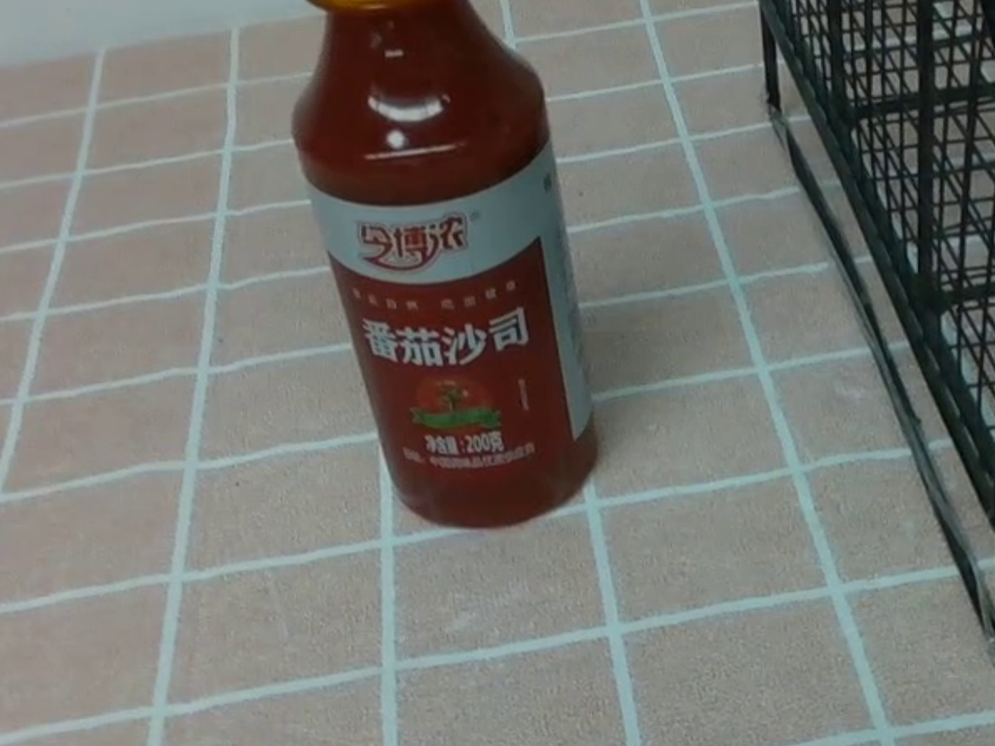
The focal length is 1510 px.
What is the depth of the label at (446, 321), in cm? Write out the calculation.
Real size ≈ 4.6 cm
Opposite edges: (353, 338), (574, 298)
Size in the image = √((574 − 353)² + (338 − 298)²) = 225 px
Distance from the camera = focal length × real size ÷ size in the image = 1510 × 4.6 ÷ 225 = 30.9 cm
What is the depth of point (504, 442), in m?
0.321
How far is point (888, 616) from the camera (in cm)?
30.9
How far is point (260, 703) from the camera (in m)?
0.307
